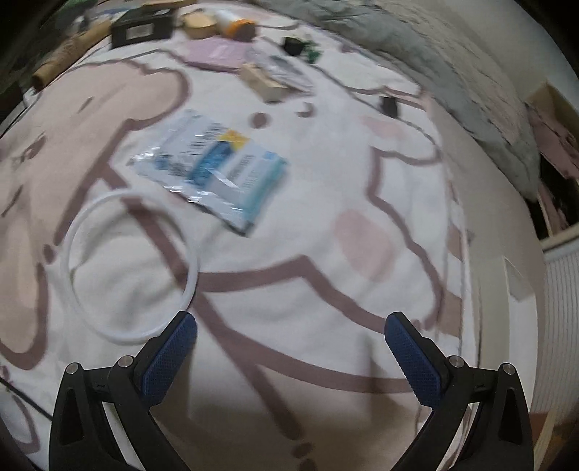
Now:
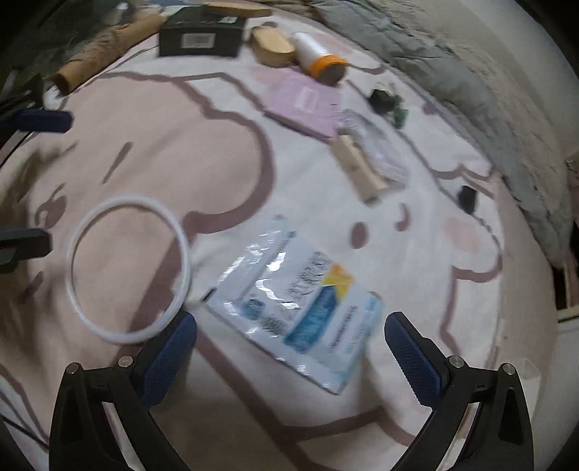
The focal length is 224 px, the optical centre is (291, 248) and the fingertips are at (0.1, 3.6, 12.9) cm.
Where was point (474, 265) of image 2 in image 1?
[402, 150]
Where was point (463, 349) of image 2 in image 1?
[407, 218]
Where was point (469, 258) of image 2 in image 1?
[394, 144]
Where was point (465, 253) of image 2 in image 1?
[388, 140]
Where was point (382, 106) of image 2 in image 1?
[296, 50]
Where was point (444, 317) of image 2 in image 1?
[368, 182]
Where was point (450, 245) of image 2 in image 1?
[367, 132]
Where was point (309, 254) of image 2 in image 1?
[208, 124]
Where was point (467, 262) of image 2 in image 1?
[392, 146]
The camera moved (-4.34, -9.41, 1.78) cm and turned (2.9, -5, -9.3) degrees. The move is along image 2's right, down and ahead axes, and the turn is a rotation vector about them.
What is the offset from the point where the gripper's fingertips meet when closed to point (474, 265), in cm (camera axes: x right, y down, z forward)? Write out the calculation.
Same point in image 1: (402, 150)
Lens distortion: too large to triangulate
Depth by eye ≈ 18.3 cm
Right of the camera ≈ 20.1 cm
Down from the camera ≈ 1.9 cm
From the fingertips = (right, down, depth) - fingertips = (20.1, 1.9, 18.3) - (0.1, 3.6, 12.9) = (20.0, -1.7, 5.4) cm
Would closing now pinch that exact spot? no
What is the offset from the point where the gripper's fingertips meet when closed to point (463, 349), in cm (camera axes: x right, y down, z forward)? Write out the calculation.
Same point in image 1: (407, 218)
Lens distortion: too large to triangulate
Depth by eye ≈ 14.8 cm
Right of the camera ≈ 16.2 cm
Down from the camera ≈ 9.5 cm
From the fingertips = (right, down, depth) - fingertips = (16.2, 9.5, 14.8) - (0.1, 3.6, 12.9) = (16.1, 5.9, 1.9) cm
Would closing now pinch that exact spot? no
